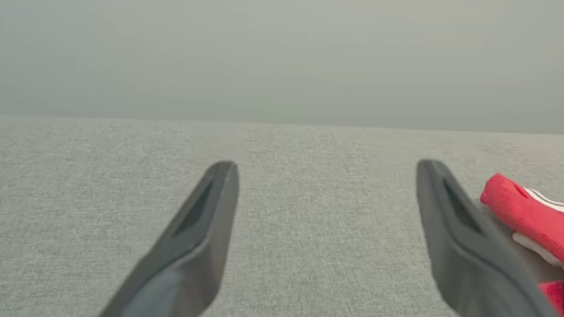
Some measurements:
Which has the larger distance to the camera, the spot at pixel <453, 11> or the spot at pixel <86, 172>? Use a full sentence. Depth comparison of the spot at pixel <453, 11> and the spot at pixel <86, 172>: the farther is the spot at pixel <453, 11>.
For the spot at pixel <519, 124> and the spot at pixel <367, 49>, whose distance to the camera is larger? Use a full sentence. Seen from the camera, of the spot at pixel <519, 124> and the spot at pixel <367, 49> the further one is the spot at pixel <519, 124>.
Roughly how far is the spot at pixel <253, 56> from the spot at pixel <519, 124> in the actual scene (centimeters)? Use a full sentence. Between the spot at pixel <253, 56> and the spot at pixel <519, 124>, the distance is 50 cm.
